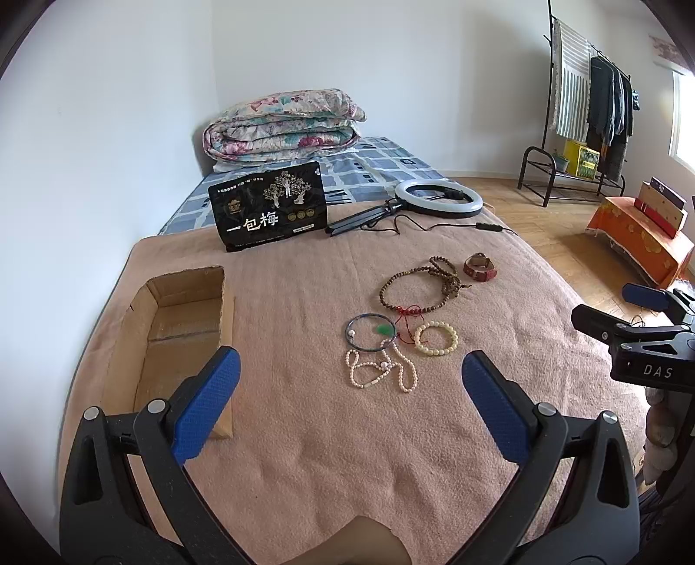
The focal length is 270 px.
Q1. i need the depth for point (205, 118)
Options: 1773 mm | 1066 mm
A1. 1066 mm

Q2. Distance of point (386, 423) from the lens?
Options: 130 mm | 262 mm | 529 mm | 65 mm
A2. 262 mm

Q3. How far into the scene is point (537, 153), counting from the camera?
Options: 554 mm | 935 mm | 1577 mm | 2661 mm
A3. 1577 mm

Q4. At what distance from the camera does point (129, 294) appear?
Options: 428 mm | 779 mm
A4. 428 mm

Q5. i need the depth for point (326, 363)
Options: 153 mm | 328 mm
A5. 328 mm

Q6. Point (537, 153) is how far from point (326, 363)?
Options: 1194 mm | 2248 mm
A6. 2248 mm

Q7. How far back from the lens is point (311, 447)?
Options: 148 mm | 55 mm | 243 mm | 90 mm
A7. 243 mm

